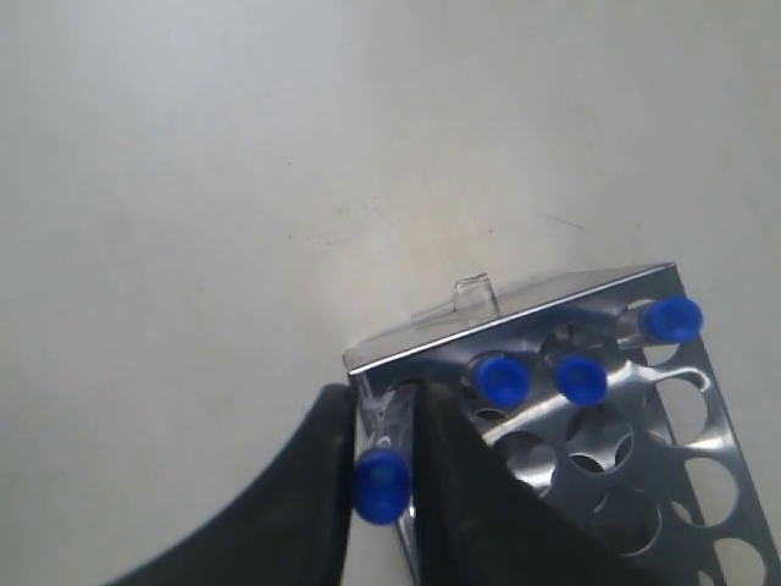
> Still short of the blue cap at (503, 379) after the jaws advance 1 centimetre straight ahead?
Yep
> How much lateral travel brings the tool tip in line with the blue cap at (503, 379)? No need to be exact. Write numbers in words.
Three centimetres to the right
